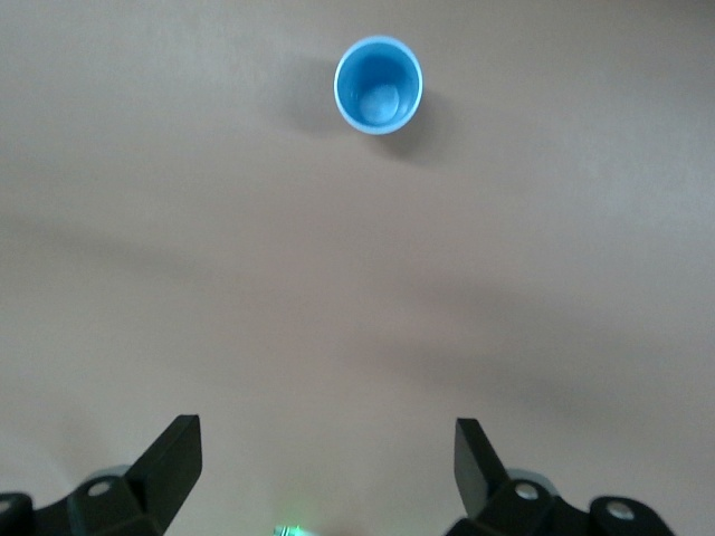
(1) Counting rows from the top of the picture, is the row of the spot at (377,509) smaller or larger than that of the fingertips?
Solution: larger
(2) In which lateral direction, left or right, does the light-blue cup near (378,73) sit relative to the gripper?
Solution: right
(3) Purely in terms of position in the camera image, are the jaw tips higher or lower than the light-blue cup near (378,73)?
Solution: lower
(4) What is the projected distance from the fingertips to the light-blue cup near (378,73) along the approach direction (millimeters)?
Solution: 301 mm
